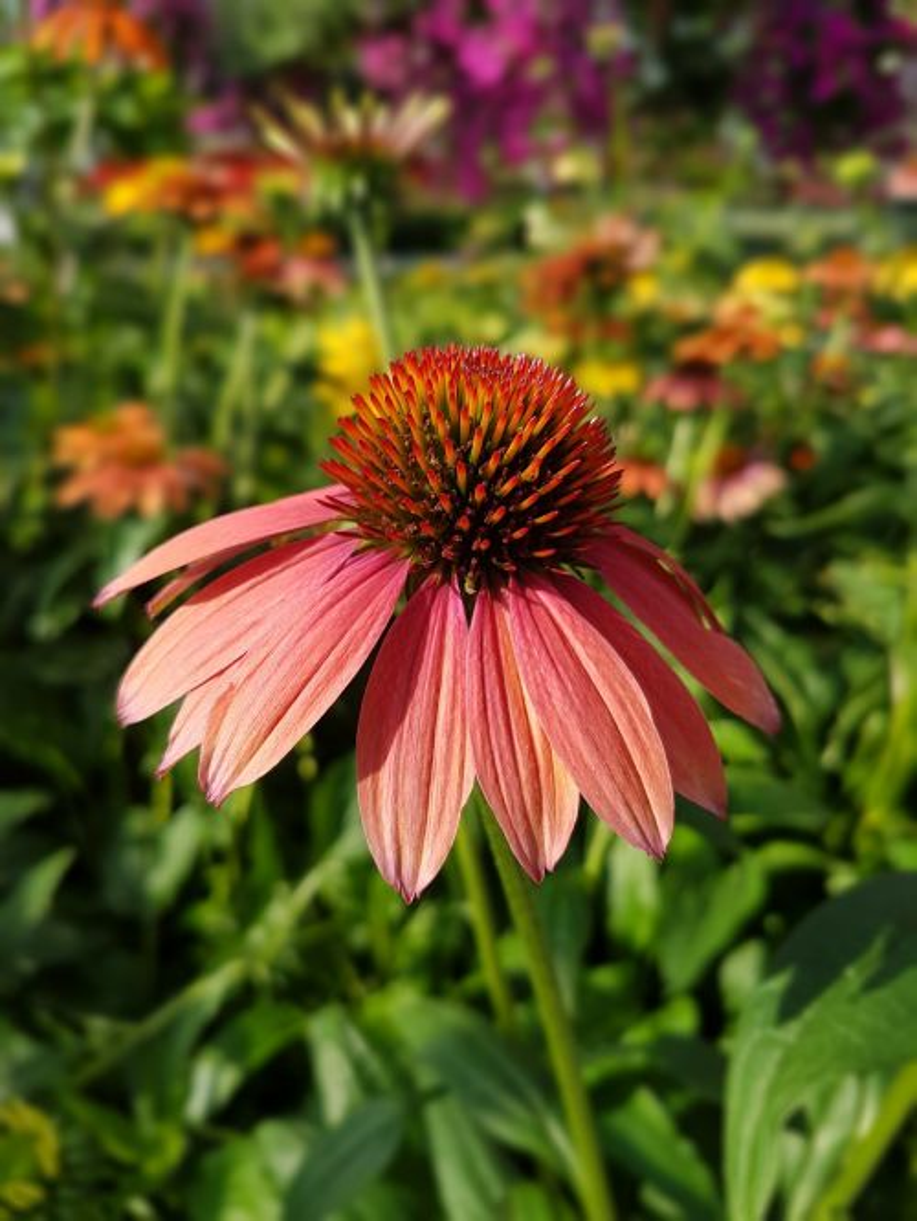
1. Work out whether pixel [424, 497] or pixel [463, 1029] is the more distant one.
Pixel [463, 1029].
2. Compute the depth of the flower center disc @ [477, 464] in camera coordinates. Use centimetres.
Close to 23.5 cm.
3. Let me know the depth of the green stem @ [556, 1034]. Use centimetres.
Looks like 23.6 cm.
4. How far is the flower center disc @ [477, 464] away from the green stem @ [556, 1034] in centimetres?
Around 7.5 cm.
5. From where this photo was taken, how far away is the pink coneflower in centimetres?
That's 21.8 cm.
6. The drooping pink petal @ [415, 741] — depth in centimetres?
It's about 20.7 cm away.
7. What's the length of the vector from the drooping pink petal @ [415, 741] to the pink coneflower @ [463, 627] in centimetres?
Just about 1.8 cm.
